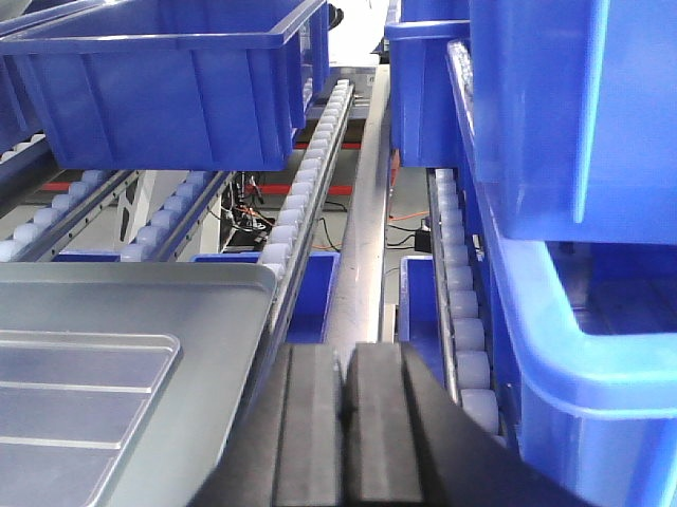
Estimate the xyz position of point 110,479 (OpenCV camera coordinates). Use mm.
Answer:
(-118, 125, 273)

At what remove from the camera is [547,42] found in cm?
19.4

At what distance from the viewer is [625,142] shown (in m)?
0.20

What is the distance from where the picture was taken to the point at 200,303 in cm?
41.1

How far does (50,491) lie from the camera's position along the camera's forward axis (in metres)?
0.28

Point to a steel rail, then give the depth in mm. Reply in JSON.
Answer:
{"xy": [365, 243], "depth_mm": 520}

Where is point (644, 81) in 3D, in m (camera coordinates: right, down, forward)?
(0.112, -0.057, 0.192)

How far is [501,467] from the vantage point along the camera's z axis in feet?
0.23

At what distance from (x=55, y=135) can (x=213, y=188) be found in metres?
0.21

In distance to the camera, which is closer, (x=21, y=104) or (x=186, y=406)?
(x=186, y=406)

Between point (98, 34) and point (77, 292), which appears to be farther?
point (98, 34)

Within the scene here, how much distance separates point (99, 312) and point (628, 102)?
0.38 m

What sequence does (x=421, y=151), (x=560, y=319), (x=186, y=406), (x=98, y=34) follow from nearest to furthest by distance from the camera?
(x=560, y=319) < (x=186, y=406) < (x=421, y=151) < (x=98, y=34)

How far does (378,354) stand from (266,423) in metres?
0.03

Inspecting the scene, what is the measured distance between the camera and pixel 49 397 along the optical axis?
339 mm

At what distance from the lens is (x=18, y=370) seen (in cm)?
36.5

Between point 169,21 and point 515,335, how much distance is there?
0.96 meters

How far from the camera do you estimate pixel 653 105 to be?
200mm
